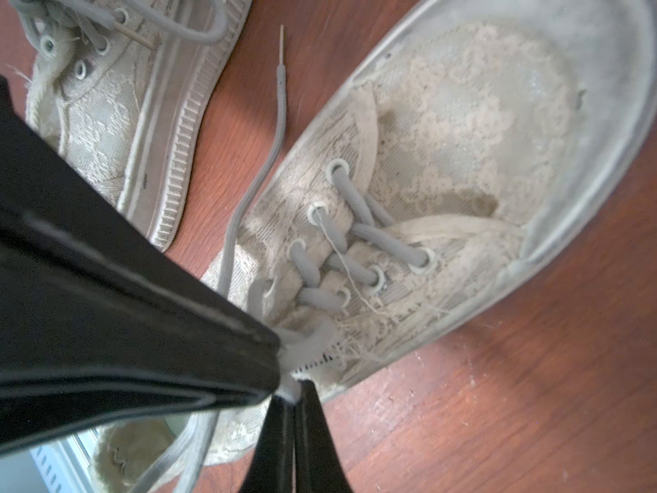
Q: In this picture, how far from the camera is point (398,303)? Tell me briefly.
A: That's 3.9 in.
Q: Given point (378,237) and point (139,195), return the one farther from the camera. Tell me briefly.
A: Point (139,195) sits farther back.
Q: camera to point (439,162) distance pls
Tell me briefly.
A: The camera is 3.9 in from point (439,162).
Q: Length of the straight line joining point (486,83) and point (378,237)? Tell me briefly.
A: About 2.1 in apart.
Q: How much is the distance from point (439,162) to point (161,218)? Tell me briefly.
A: Looks like 6.3 in.
